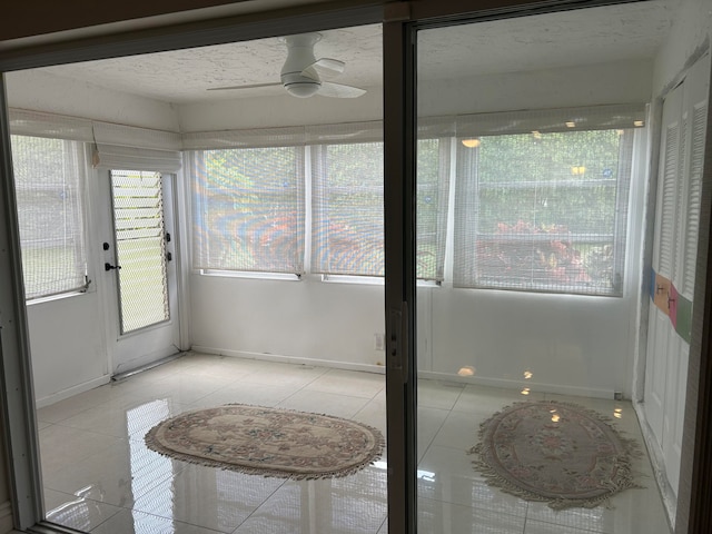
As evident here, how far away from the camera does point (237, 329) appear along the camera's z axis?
5312 mm

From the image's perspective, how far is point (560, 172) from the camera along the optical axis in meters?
1.74

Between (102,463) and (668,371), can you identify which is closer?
(668,371)

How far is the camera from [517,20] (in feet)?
5.36

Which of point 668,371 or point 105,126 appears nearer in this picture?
point 668,371

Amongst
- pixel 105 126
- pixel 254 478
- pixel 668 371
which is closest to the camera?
pixel 668 371

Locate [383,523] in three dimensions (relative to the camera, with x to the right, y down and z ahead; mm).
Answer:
(128, 1205, 2613)

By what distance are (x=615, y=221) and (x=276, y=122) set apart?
11.9 feet

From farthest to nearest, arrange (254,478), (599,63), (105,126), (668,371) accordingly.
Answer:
(105,126), (254,478), (668,371), (599,63)

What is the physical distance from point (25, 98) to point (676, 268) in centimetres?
403

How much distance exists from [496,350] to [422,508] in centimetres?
61

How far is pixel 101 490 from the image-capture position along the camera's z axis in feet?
9.54

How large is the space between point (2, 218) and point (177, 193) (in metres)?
2.90

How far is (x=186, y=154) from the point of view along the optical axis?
5.26 meters

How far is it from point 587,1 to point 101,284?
4.11 m

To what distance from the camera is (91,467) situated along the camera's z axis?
3.15 m

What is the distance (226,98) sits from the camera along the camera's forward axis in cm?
498

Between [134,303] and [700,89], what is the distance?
4.44 m

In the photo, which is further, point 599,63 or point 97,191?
point 97,191

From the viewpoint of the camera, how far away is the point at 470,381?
202 centimetres

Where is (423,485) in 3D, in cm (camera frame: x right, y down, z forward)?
(24, 77, 196)

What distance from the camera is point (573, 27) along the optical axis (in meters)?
1.63

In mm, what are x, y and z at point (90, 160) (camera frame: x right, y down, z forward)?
(-2068, -828, 4332)
